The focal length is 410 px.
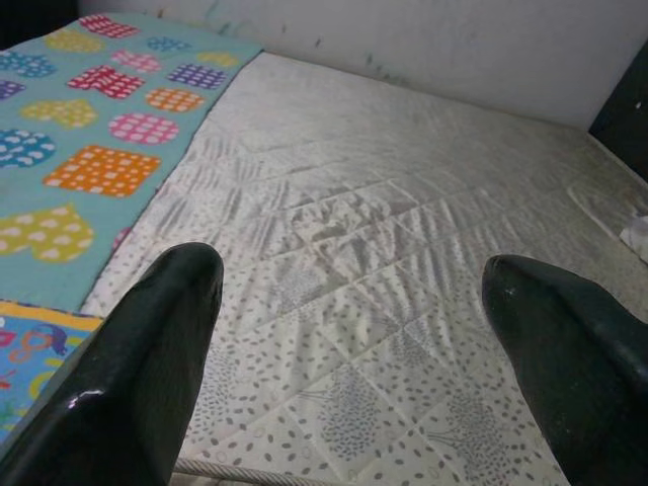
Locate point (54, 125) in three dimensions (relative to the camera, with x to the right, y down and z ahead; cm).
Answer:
(-50.2, -21.4, 74.8)

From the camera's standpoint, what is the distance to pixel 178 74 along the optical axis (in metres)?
1.05

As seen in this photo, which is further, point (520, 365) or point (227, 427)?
point (227, 427)

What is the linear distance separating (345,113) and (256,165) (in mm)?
414

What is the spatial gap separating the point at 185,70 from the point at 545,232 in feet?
3.15

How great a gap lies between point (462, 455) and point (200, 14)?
146.2 cm

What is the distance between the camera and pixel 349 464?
1.296 feet

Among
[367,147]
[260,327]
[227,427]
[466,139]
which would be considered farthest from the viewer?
[466,139]

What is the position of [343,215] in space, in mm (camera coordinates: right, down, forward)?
(27, -47, 726)

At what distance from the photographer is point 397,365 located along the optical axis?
1.632 feet

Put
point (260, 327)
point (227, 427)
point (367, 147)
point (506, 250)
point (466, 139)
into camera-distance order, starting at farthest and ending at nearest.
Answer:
point (466, 139) > point (367, 147) > point (506, 250) > point (260, 327) > point (227, 427)

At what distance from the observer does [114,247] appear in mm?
546

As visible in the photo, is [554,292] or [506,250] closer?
[554,292]

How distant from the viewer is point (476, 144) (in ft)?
3.81

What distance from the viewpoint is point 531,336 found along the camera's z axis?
0.08 meters

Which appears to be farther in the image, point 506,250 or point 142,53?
point 142,53

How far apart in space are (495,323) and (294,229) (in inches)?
22.71

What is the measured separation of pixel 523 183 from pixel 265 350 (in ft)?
2.71

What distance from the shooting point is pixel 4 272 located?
0.47 m

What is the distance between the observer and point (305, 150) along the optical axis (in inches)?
35.10

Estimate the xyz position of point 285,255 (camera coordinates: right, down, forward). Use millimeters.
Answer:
(-65, 20, 611)

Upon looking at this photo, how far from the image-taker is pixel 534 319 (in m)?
0.08

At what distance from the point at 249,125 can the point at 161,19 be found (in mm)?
722
